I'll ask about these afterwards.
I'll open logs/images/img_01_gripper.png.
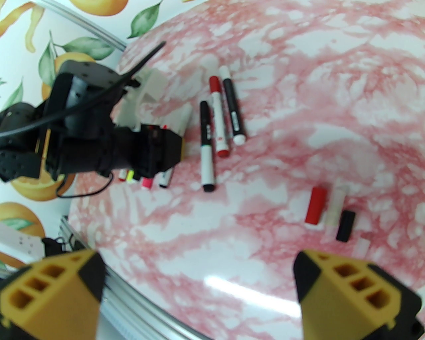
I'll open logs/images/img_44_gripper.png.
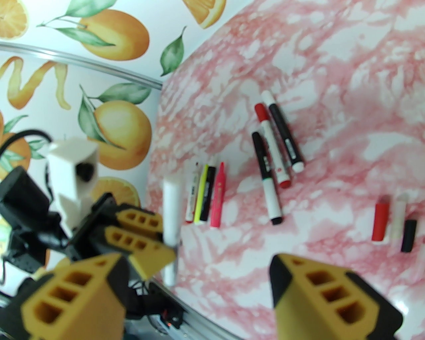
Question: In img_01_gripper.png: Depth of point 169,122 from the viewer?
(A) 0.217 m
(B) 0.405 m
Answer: B

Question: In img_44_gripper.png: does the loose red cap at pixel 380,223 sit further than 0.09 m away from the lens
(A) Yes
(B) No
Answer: A

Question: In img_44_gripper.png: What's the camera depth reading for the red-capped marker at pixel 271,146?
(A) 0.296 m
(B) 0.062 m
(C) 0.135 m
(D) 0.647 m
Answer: A

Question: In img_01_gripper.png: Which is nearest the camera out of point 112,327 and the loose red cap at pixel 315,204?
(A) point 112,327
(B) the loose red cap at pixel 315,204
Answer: B

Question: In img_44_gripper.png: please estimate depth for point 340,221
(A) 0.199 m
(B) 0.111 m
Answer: A

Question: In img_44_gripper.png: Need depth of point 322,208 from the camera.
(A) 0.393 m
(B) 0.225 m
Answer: B

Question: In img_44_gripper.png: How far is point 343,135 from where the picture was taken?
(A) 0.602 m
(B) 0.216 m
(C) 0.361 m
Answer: B

